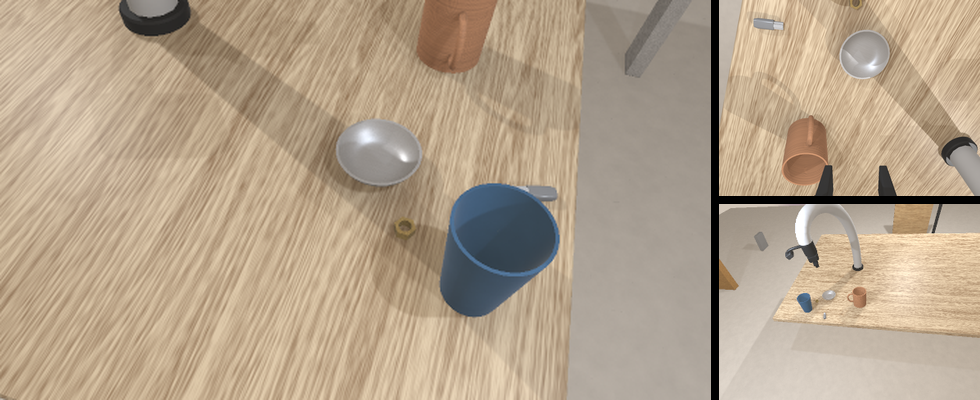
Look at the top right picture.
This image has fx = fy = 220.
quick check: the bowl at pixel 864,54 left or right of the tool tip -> right
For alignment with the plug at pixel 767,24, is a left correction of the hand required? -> yes
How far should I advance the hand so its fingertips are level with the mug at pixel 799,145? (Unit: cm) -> roughly 24 cm
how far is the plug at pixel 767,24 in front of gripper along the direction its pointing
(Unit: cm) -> roughly 27 cm
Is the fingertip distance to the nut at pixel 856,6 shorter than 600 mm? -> yes
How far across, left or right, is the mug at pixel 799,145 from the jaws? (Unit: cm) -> 10 cm left
